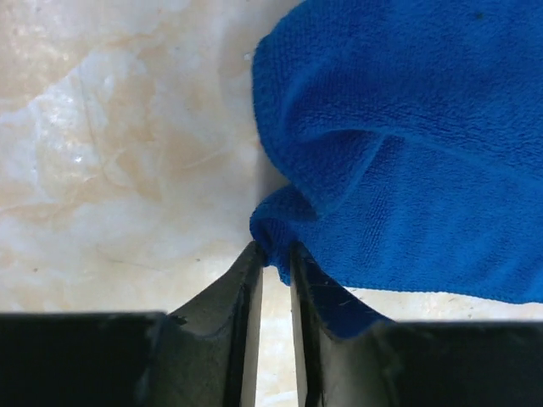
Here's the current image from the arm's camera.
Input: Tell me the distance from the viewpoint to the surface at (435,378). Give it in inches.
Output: 1.2 inches.
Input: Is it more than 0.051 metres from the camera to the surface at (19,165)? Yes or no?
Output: Yes.
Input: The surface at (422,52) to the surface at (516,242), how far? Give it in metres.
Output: 0.103 metres.
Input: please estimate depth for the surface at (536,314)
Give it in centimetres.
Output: 20.1 centimetres.
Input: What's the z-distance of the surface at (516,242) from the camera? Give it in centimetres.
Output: 16.1 centimetres.
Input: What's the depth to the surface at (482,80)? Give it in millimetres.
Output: 113 millimetres.
